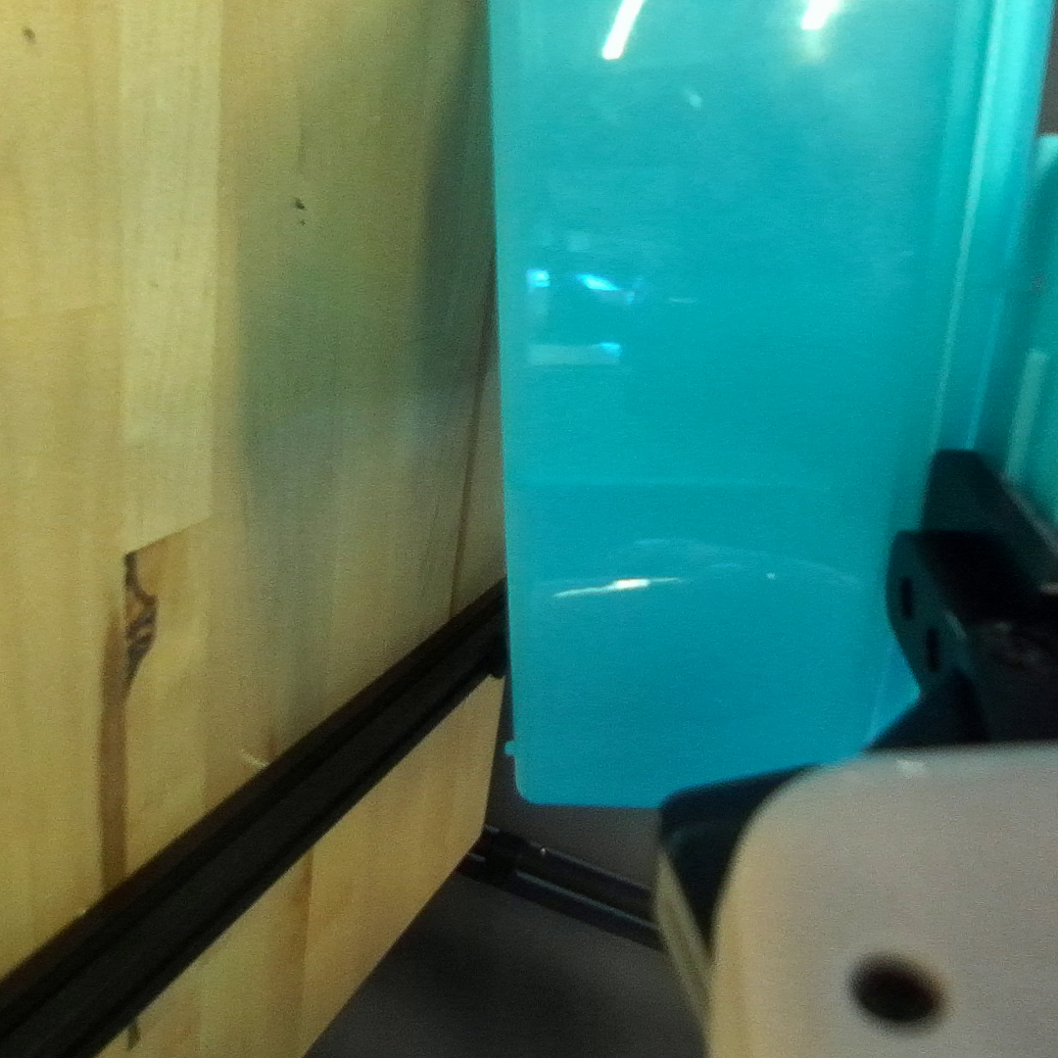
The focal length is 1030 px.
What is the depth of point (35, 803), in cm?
22.4
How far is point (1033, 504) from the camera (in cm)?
13.6
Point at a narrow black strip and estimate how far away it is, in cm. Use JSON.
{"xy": [54, 1012], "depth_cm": 22.9}
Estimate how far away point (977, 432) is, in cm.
14.6
